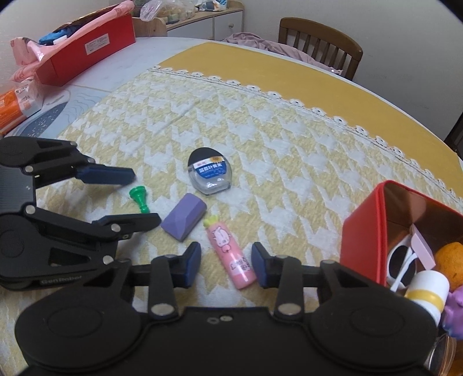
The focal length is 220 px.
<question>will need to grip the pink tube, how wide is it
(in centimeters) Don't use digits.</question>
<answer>two centimetres</answer>
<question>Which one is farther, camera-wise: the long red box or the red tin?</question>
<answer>the long red box</answer>
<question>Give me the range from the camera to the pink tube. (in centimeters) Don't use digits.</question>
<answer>fifteen centimetres</answer>
